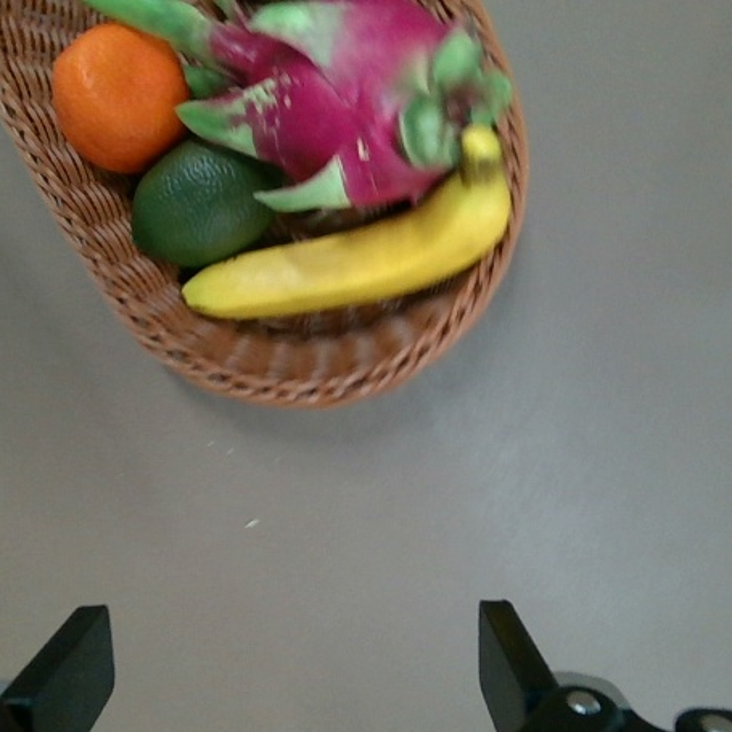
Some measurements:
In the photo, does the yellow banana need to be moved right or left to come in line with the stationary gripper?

Left.

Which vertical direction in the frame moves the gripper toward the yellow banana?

Up.

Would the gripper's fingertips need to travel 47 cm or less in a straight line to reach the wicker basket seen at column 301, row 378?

Yep.

